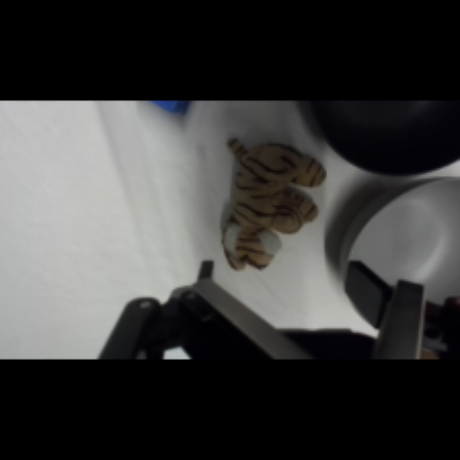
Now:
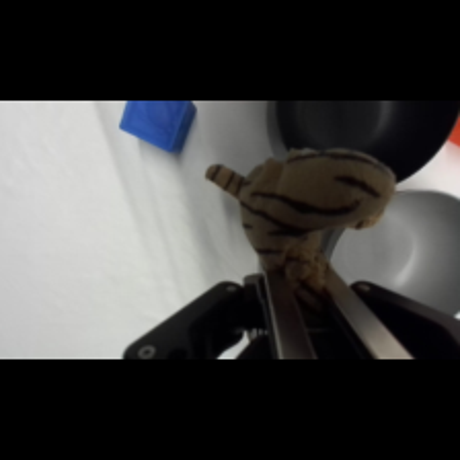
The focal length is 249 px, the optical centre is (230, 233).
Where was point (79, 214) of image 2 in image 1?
[68, 184]
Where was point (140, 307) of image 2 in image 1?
[138, 287]
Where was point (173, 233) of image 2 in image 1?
[174, 210]
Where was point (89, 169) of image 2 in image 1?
[78, 132]
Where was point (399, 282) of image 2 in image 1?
[418, 274]
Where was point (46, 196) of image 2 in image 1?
[29, 161]
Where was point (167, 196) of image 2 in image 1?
[168, 167]
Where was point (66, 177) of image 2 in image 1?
[52, 140]
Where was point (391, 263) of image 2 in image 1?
[412, 254]
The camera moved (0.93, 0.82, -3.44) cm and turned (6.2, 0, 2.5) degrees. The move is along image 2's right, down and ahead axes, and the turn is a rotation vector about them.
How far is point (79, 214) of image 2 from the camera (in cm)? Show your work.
Same point in image 1: (68, 184)
Lens distortion: small
Without the rotation = (68, 184) rotated by (-6.2, 0, -2.5) degrees = (69, 218)
Disparity in x = 69 − 79 = -10 px
Pixels from centre = 69 − 230 = -161 px
Depth = (focal length × move right − pixels from centre × move ahead) ÷ disparity = (249 × 0.93 − (-161) × (-3.44)) ÷ (-10) = (231.57 − 553.84) ÷ (-10) = -322.27 ÷ (-10) = 32.2 cm
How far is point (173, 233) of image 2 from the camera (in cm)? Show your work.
Same point in image 1: (174, 210)
Lens distortion: small
Without the rotation = (174, 210) rotated by (-6.2, 0, -2.5) degrees = (174, 239)
Disparity in y = 239 − 233 = 6 px, too small to triangulate
Depth by eye ≈ 33.2 cm
